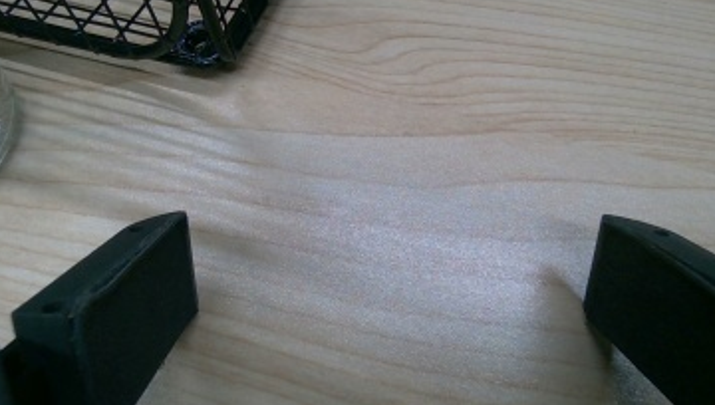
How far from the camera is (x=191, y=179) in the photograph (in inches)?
4.44

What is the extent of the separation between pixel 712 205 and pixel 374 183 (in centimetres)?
8.7

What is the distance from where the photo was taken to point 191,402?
0.088 m

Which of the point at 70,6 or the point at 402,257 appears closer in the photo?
the point at 402,257

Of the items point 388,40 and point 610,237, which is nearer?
point 610,237

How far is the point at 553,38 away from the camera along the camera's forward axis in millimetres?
138

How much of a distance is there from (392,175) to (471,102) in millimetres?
35

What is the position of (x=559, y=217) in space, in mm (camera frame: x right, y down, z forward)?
(51, 4, 109)

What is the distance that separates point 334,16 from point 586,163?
0.294 ft

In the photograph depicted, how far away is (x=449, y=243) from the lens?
10.6 cm

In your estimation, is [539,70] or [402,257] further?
[539,70]

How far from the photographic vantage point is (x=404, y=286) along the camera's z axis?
0.100 m

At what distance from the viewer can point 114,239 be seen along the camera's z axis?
0.229 feet

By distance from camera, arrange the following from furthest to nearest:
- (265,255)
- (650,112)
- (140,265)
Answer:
1. (650,112)
2. (265,255)
3. (140,265)

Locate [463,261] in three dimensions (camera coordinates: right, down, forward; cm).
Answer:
(2.5, 1.4, 10.3)

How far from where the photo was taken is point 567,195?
0.368ft

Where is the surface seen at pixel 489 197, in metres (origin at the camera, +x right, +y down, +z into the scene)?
(0.034, -0.001, 0.111)

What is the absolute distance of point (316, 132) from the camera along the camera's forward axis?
12.0cm

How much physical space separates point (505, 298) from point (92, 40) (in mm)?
133

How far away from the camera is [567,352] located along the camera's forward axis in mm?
94

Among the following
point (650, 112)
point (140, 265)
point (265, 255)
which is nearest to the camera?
point (140, 265)

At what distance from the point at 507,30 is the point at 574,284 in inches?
3.31

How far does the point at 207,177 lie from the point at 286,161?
0.021 metres
